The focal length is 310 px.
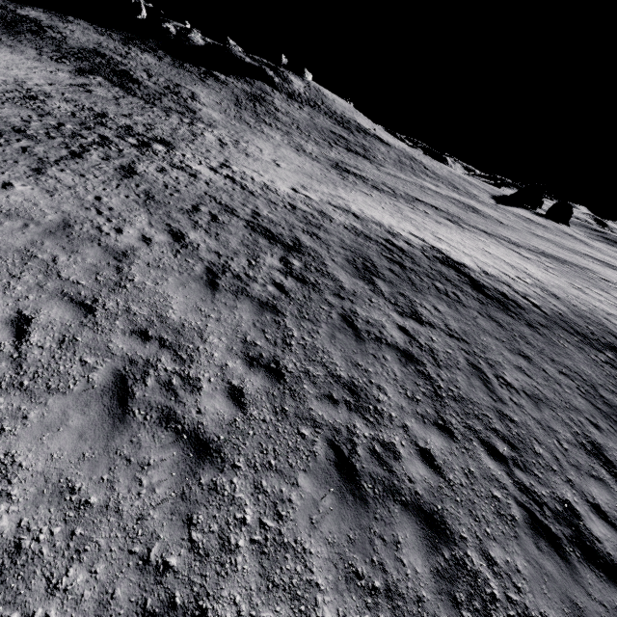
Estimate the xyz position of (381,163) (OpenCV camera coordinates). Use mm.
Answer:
(11679, -23280, 49500)

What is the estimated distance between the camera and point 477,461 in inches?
263

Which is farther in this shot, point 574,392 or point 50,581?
point 574,392

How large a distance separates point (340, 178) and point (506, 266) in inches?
676

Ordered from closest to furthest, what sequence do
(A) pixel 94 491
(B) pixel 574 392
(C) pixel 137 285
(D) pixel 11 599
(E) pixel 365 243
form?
1. (D) pixel 11 599
2. (A) pixel 94 491
3. (C) pixel 137 285
4. (B) pixel 574 392
5. (E) pixel 365 243

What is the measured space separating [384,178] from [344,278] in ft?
107

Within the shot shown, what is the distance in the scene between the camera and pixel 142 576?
371 centimetres

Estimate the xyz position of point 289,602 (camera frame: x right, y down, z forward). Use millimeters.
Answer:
(-243, 3793, 3986)

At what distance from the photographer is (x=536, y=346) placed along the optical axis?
11609 mm

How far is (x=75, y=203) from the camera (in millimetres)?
9430

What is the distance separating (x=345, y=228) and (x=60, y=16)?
64.4m

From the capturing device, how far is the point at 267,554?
4273 mm

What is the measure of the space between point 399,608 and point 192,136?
28451mm

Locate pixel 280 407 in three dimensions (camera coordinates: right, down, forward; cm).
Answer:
(-56, 196, 611)

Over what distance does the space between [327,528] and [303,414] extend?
1.94m

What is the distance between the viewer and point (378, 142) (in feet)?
206

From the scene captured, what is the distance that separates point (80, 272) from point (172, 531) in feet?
19.5

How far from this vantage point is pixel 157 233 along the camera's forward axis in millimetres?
9586

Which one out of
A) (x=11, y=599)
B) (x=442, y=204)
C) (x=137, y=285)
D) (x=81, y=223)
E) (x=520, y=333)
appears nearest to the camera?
(x=11, y=599)

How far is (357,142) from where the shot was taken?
54531 mm

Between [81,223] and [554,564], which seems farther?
[81,223]

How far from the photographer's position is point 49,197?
9.25 meters

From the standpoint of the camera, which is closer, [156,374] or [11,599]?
[11,599]
